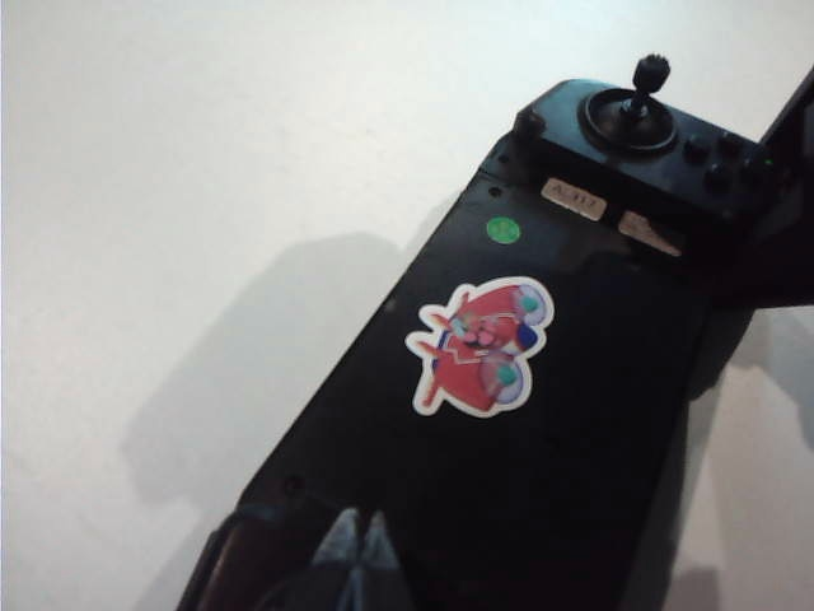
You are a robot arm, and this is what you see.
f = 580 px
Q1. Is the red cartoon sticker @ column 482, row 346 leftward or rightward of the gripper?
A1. Right, that's it.

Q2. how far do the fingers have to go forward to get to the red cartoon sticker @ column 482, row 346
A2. Roughly 60 millimeters.

